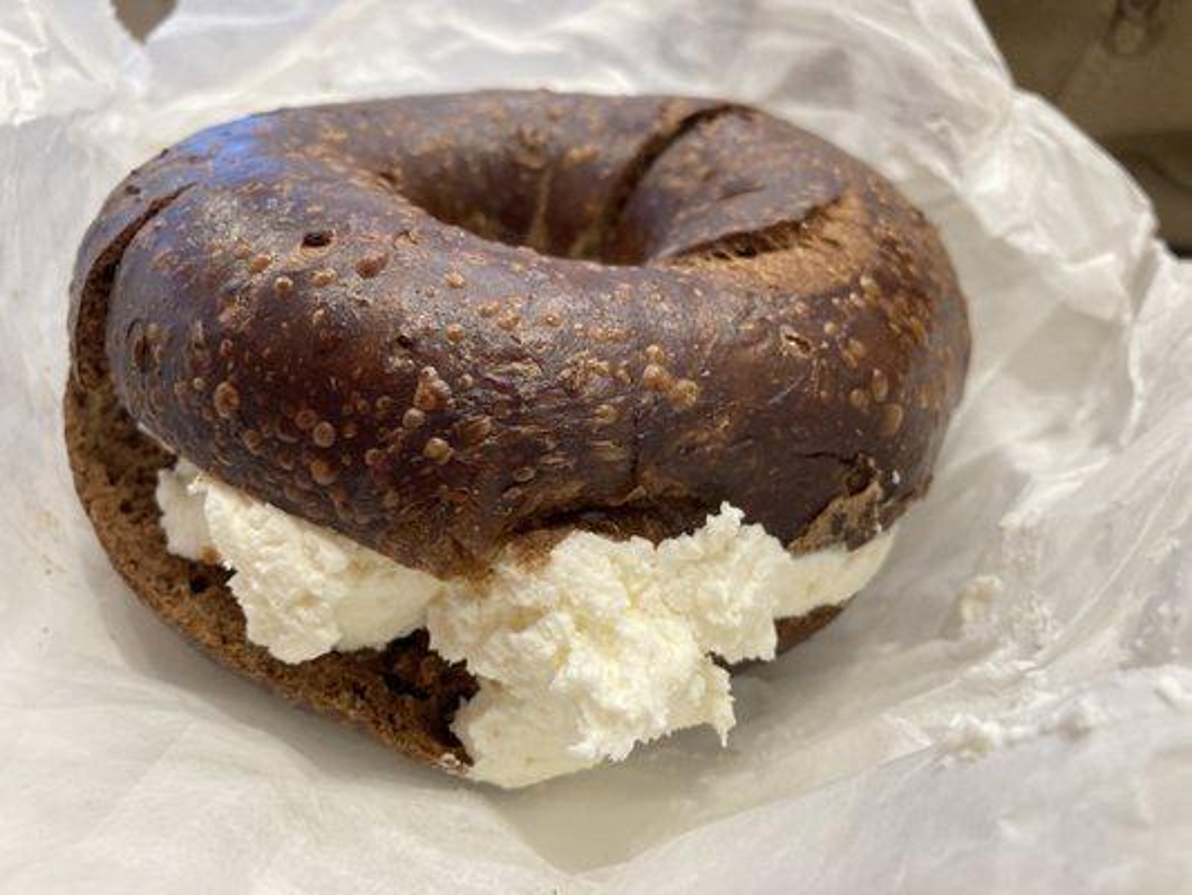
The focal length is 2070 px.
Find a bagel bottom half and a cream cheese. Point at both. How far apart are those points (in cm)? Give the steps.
Bagel bottom half: at (218, 620), depth ≈ 26.5 cm
Cream cheese: at (533, 623), depth ≈ 24.5 cm
Offset in the image plane ≈ 4.1 cm
Depth offset = 26.5 - 24.5 = 2.0 cm
Straight-line distance = √(offset in the image plane² + depth offset²) = √(4.1² + 2.0²) = 4.6 cm
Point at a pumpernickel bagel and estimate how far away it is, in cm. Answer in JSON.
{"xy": [504, 347], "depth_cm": 24.0}
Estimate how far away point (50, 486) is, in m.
0.287
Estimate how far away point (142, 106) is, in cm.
33.0
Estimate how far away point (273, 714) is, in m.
0.269
